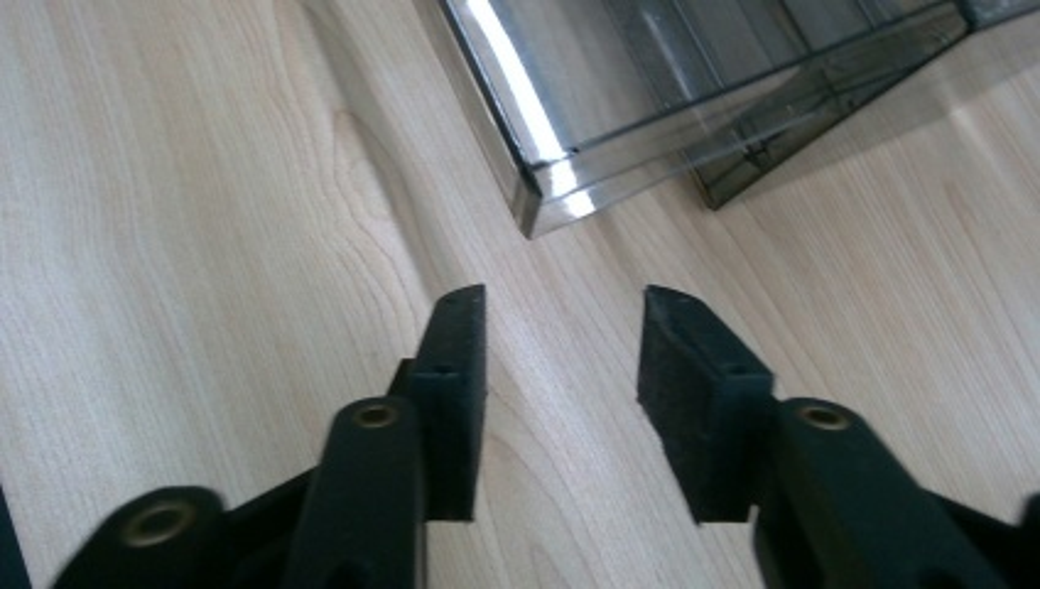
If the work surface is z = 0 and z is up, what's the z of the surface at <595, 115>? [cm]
0 cm.

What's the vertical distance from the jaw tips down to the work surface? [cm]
7 cm.

